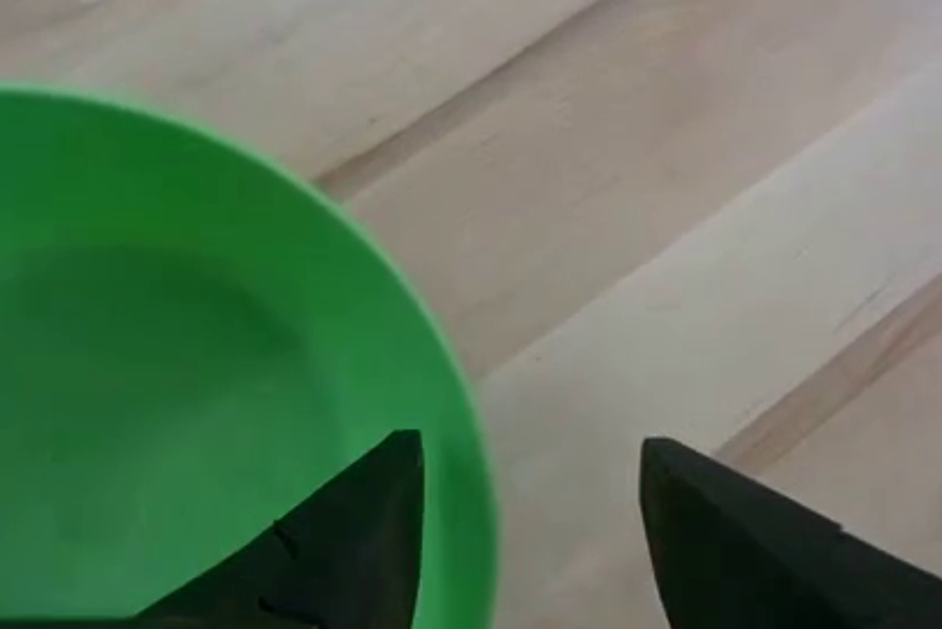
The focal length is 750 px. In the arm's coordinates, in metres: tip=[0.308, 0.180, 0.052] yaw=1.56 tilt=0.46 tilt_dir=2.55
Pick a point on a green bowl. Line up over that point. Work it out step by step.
Green bowl: at (75, 337)
Going straight down, the gripper lands at: (442, 435)
Gap right in the picture ≈ -0.073 m
Gap up in the picture ≈ 0.020 m
Picture right, in the arm's axes = (cos(yaw), sin(yaw)) = (cos(1.56), sin(1.56)) = (0.011, 1.000)
Picture up, in the arm's axes = (-sin(yaw), cos(yaw)) = (-1.000, 0.011)
Move = gap right * picture right + gap up * picture up = -0.073 * (0.011, 1.000) + 0.020 * (-1.000, 0.011) = (-0.021, -0.073) m
New position = tip + move = (0.308, 0.180) + (-0.021, -0.073) = (0.287, 0.107) m
Length of the move = sqrt((-0.021)^2 + (-0.073)^2) = 0.076 m
Lined up to begin with (within 0.02 m)? 0.076 >= 0.02, so no
